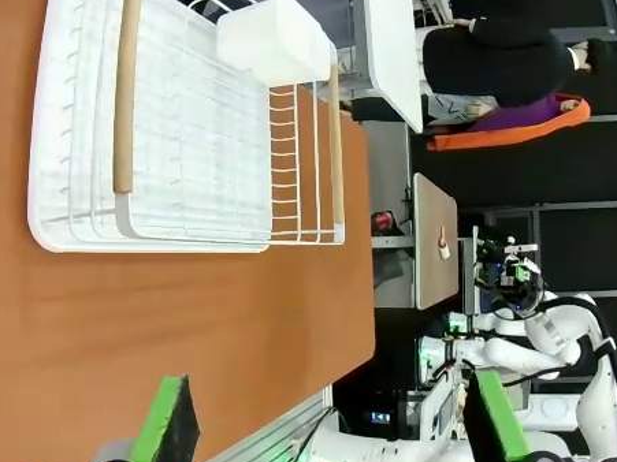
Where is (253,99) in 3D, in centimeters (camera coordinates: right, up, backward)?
(-8.4, 20.1, -73.7)

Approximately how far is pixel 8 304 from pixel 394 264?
222.5 centimetres

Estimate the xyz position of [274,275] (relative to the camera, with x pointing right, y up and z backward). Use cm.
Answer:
(-5.4, -6.9, -77.4)

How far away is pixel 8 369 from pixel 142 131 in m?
0.287

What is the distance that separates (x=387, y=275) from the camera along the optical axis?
2488 mm

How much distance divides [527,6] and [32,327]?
415.9 cm

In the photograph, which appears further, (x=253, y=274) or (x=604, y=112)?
(x=604, y=112)

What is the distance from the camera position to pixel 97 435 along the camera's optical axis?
425 mm

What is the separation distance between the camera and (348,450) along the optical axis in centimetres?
106.3

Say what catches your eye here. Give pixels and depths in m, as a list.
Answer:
- rack (184,103): 0.586 m

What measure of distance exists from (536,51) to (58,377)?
2.281 metres

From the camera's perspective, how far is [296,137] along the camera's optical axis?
83.0 cm

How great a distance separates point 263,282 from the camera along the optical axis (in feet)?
2.438

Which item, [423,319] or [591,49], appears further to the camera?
[591,49]

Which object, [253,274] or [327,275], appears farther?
[327,275]

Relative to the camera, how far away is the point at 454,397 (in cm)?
237.1

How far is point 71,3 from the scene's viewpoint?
417 mm

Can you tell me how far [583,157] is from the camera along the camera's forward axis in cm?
330.8
